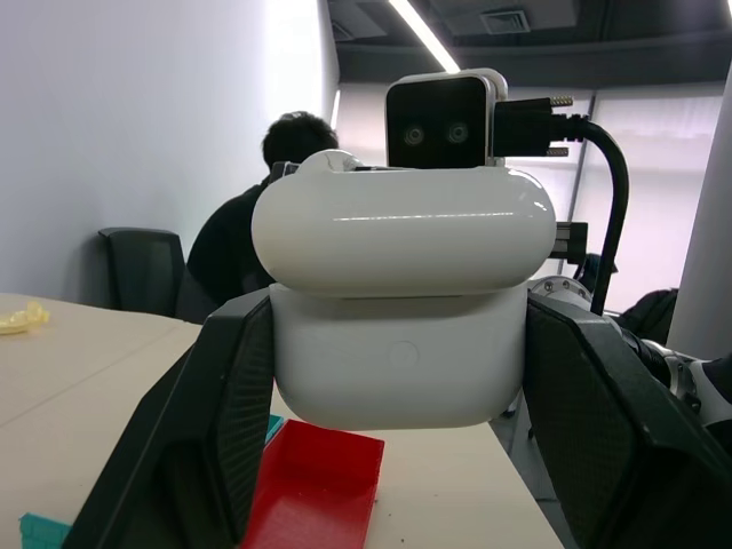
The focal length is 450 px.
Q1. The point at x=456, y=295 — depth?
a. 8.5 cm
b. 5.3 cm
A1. a

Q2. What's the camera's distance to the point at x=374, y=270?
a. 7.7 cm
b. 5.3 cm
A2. a

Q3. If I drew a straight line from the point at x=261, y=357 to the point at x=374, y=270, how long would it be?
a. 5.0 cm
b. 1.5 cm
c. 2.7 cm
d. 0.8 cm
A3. c

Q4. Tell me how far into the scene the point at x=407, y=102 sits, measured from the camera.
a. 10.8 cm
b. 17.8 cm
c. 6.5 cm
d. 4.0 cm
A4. b

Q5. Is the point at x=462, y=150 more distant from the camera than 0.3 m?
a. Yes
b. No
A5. b

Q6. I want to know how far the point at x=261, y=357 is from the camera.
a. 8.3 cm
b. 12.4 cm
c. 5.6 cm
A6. a

